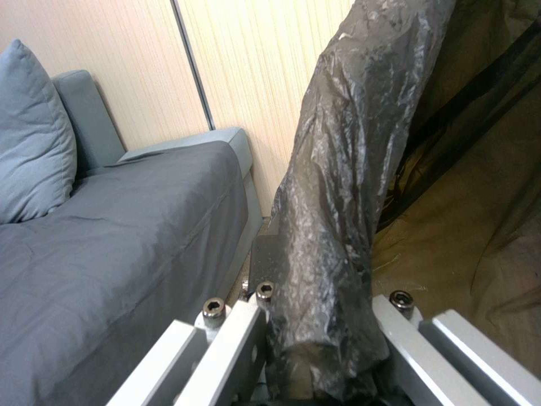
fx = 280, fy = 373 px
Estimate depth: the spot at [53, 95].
85.0 cm.
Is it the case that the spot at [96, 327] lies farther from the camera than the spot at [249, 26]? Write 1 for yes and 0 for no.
0
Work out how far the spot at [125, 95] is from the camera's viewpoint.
94.5 cm.
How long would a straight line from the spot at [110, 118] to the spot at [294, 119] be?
70.8 cm.
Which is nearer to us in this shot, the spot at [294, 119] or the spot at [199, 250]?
The spot at [199, 250].
